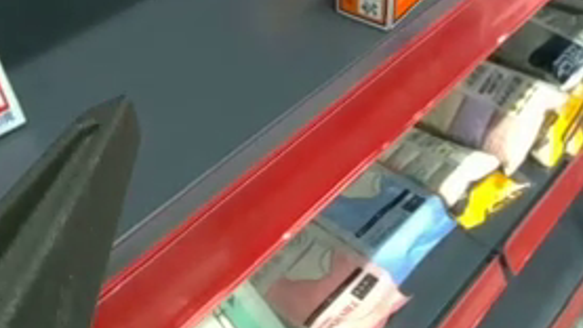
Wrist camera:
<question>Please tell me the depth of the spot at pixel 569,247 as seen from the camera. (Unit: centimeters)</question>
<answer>123 cm.</answer>
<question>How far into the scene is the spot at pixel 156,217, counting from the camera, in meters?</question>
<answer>0.27 m.</answer>
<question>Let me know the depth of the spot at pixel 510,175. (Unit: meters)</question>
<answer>0.83 m.</answer>
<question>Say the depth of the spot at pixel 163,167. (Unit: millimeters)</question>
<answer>293 mm.</answer>
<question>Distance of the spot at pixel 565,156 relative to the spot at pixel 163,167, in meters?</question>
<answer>0.69 m.</answer>
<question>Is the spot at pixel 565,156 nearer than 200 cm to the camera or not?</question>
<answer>Yes.</answer>
